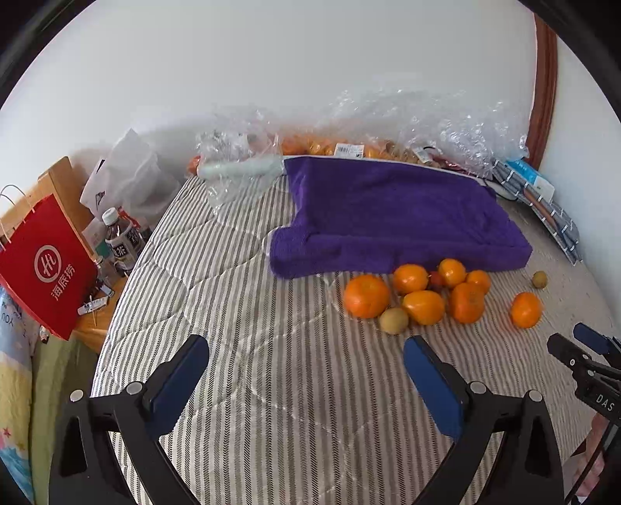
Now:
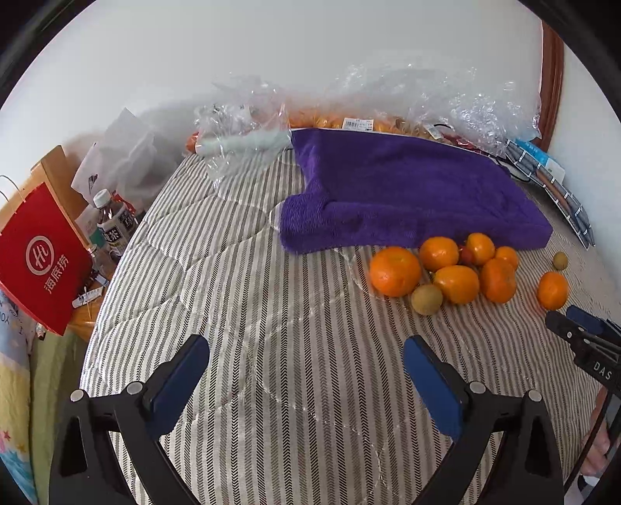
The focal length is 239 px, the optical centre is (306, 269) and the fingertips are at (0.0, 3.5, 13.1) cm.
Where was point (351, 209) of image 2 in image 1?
[331, 241]
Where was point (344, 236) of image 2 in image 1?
[326, 263]
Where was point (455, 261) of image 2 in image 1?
[423, 286]
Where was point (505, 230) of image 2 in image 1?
[481, 253]
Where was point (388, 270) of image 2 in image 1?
[359, 296]
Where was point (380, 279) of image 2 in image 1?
[352, 303]
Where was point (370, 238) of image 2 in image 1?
[350, 265]
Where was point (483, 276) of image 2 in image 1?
[452, 299]
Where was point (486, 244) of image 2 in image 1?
[458, 269]
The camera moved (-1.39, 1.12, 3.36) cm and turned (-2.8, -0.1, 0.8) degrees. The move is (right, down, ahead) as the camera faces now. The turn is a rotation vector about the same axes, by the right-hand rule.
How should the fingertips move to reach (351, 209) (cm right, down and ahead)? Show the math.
In image 1: (331, 241)
Lens distortion: too large to triangulate
Depth ≈ 19.0 cm
Right of the camera ≈ 3.7 cm
Down from the camera ≈ -4.9 cm
Offset = (right, down, depth) - fingertips = (3.7, -4.9, 19.0) - (0.0, 3.5, 13.1) = (3.7, -8.4, 5.9) cm
Between the fingers? no
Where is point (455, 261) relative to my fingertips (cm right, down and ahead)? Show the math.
In image 1: (423, 286)
Lens distortion: too large to triangulate
Depth ≈ 17.3 cm
Right of the camera ≈ 12.5 cm
Down from the camera ≈ -0.6 cm
Offset = (right, down, depth) - fingertips = (12.5, -0.6, 17.3) - (0.0, 3.5, 13.1) = (12.5, -4.1, 4.2) cm
Between the fingers? no
